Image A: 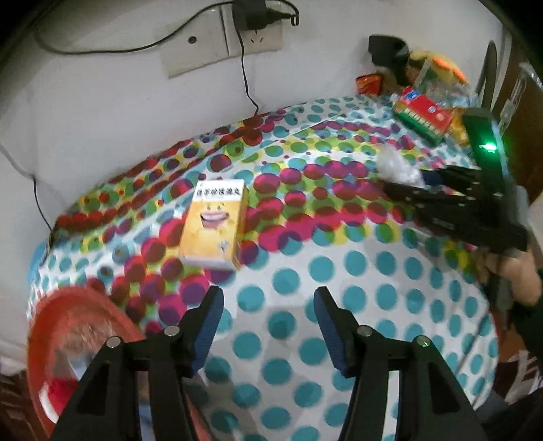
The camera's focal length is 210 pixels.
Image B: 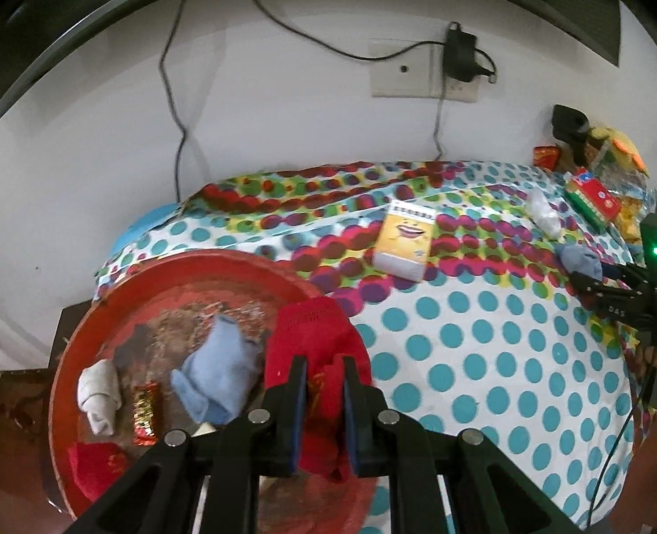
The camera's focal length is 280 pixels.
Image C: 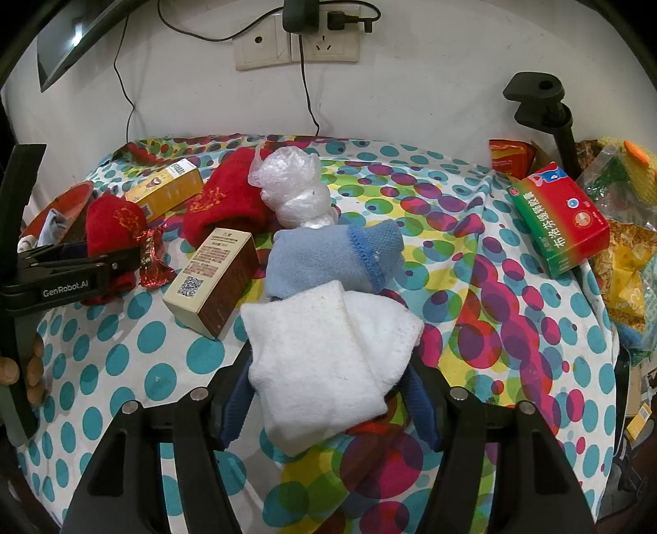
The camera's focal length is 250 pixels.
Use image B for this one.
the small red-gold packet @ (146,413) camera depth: 16.8 cm.
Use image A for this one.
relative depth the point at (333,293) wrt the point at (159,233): -3.6 cm.
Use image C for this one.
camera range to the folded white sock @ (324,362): 8.3 cm.
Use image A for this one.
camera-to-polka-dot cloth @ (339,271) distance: 18.0 cm.
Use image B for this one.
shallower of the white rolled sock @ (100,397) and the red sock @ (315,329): The red sock.
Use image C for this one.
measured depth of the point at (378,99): 25.8 cm.
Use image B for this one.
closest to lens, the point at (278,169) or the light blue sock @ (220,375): The light blue sock @ (220,375).
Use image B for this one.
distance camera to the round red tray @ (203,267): 25.9 cm.
